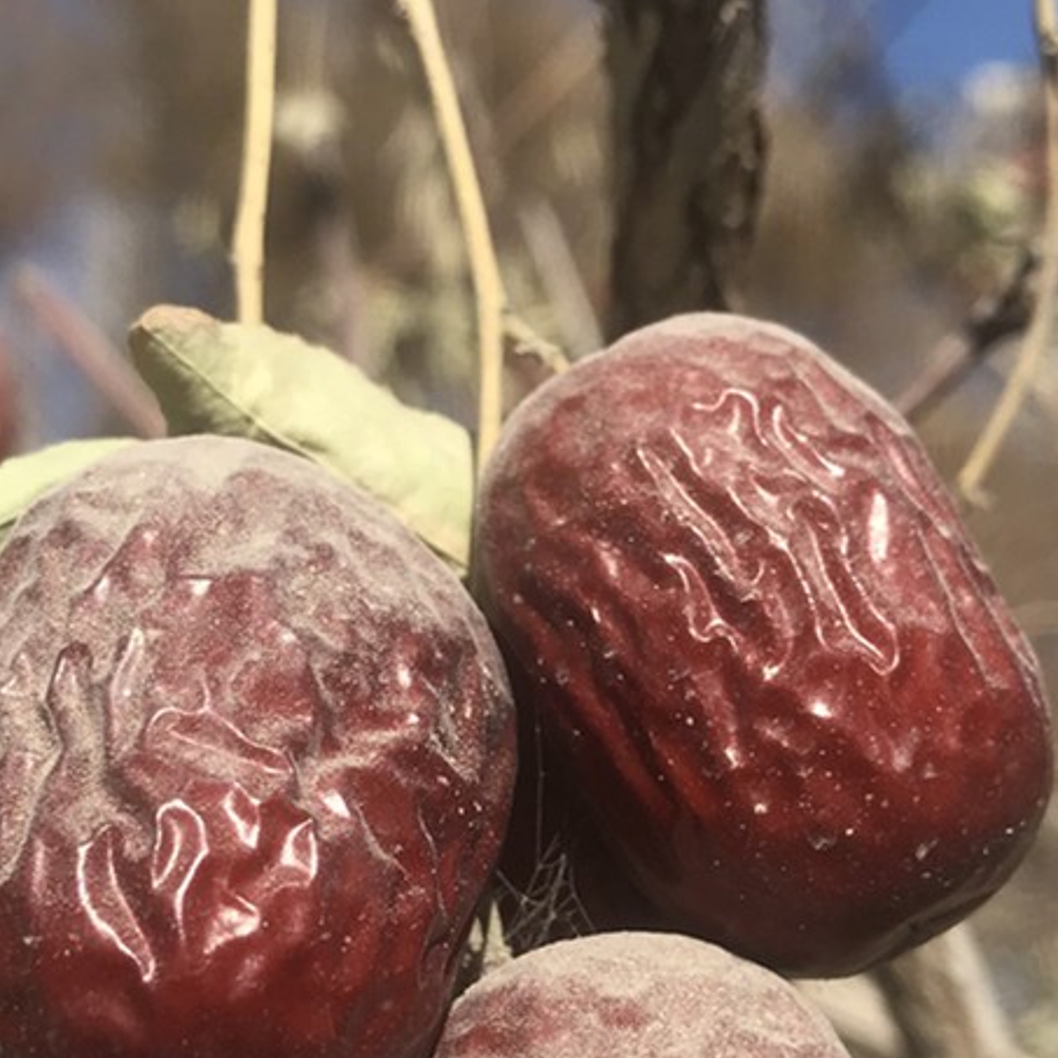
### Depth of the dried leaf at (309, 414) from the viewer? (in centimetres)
16.8 cm

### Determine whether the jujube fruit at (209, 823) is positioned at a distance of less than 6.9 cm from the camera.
No

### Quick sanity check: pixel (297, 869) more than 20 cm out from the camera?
No

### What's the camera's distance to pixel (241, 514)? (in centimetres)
15.2 cm

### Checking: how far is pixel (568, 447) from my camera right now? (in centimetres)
16.3 cm

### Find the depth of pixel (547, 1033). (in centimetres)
15.2 cm

